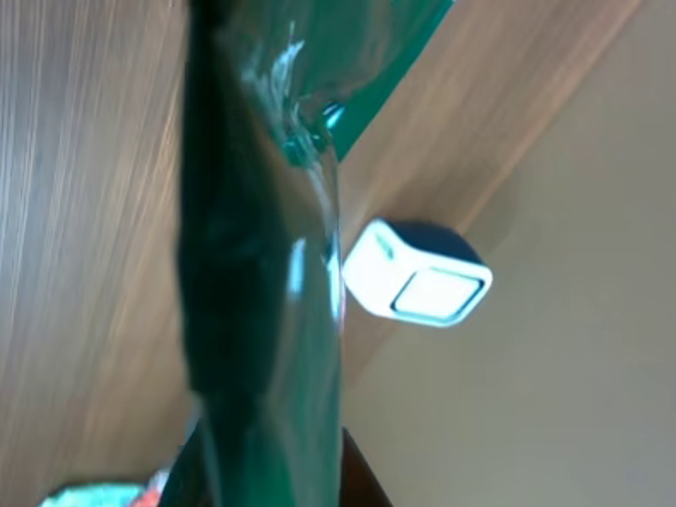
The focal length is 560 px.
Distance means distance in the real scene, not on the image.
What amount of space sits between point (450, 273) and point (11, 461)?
51.7 centimetres

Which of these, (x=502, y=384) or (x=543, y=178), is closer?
(x=543, y=178)

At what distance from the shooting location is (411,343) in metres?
0.739

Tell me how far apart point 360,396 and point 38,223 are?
565 millimetres

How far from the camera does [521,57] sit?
48.2cm

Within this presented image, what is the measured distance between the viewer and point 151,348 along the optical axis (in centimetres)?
54.6

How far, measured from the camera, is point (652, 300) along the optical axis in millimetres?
499

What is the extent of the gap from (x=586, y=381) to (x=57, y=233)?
48.9cm

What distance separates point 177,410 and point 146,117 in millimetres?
426

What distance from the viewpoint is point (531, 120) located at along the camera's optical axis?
1.826 ft

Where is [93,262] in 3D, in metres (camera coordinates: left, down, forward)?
(0.193, 0.007, 0.424)

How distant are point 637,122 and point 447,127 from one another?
164mm

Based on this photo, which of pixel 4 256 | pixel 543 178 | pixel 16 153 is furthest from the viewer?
pixel 543 178

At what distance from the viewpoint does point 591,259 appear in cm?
54.2

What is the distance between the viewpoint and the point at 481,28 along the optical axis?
0.436 metres

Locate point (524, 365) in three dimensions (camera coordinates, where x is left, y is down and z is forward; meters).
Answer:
(-0.196, 0.119, 0.602)

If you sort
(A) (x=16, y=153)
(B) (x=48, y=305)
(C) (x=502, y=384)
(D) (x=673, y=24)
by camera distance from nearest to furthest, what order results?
(A) (x=16, y=153) → (B) (x=48, y=305) → (D) (x=673, y=24) → (C) (x=502, y=384)

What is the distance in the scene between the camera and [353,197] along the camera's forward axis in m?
0.516

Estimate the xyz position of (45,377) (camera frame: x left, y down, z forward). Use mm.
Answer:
(277, 117, 502)

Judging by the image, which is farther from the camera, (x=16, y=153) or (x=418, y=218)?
(x=418, y=218)

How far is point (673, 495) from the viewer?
1.595ft

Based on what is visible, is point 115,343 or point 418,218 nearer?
point 115,343

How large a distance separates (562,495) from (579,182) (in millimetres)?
313
